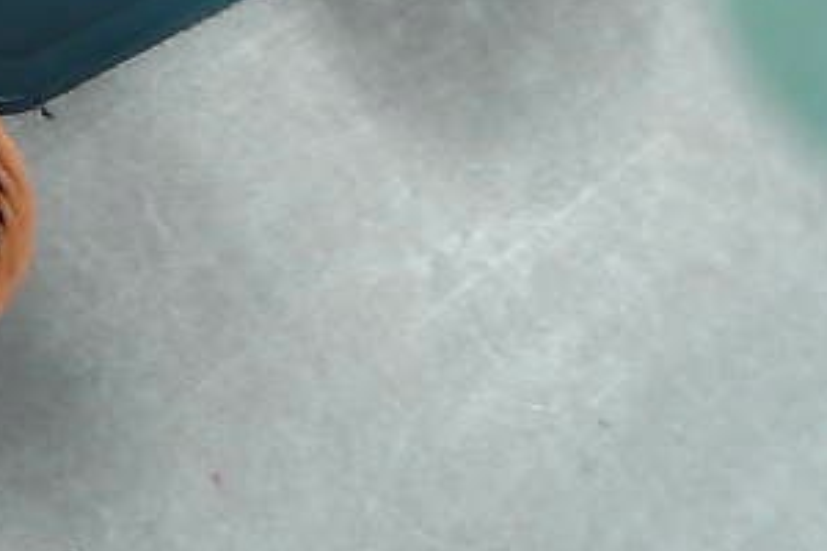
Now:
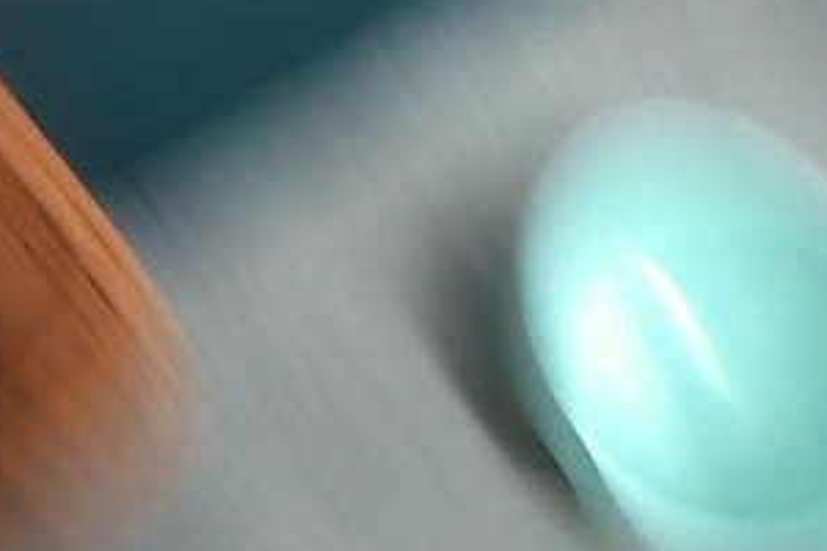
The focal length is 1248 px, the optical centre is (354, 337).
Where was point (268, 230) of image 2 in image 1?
[142, 85]
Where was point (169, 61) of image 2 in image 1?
out of view
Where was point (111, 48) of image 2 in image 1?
out of view
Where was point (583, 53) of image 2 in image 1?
out of view
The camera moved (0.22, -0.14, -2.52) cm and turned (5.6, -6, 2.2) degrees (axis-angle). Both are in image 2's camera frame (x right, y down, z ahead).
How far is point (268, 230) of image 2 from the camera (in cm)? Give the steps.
In image 1: (142, 85)
Lens distortion: small
Corrected for the turn = (142, 85) rotated by (-5.6, 6, -2.2) degrees = (270, 218)
Shift in y = 218 - 230 = -12 px
Pixels from centre = 218 - 337 = -119 px
Depth = (focal length × move down - pixels from centre × move ahead) / shift = (1248 × (-0.14) - (-119) × (-2.52)) / (-12) = (-174.72 - 299.88) / (-12) = -474.6 / (-12) = 39.6 cm
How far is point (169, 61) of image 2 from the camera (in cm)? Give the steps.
In image 1: out of view, so can't triangulate
Estimated depth ≈ 39.7 cm
